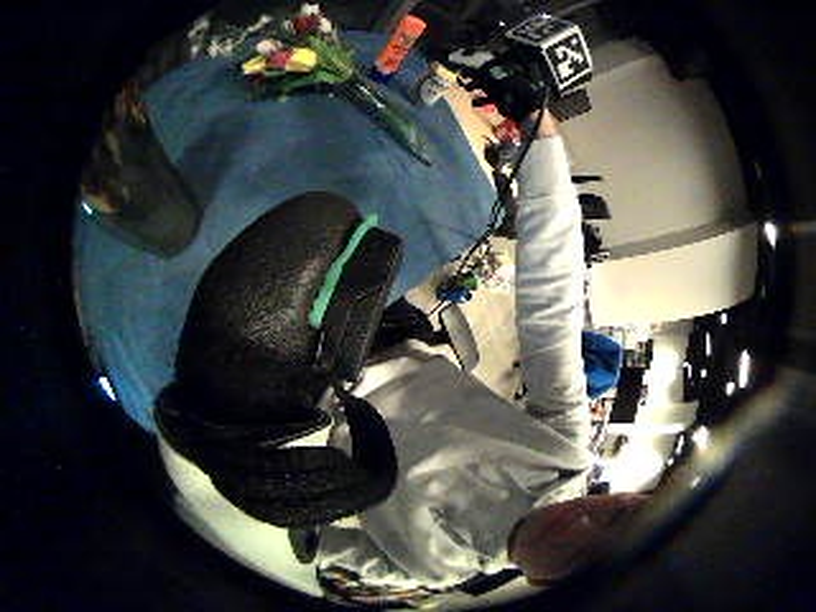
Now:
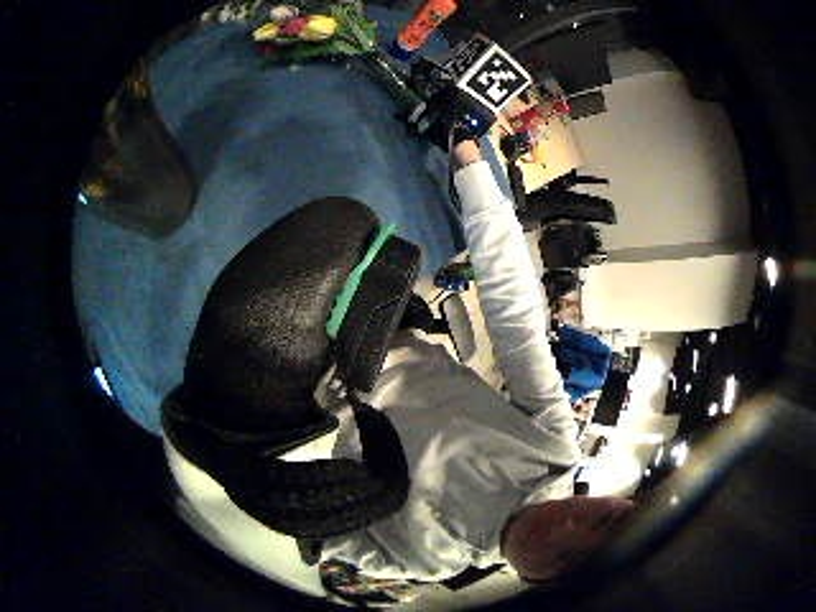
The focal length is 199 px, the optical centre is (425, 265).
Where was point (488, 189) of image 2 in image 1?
moved
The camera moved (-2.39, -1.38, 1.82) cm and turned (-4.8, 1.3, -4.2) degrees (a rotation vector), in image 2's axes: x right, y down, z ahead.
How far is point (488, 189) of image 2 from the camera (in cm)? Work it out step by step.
In image 1: it moved, so can't triangulate
Depth by eye ≈ 30.5 cm
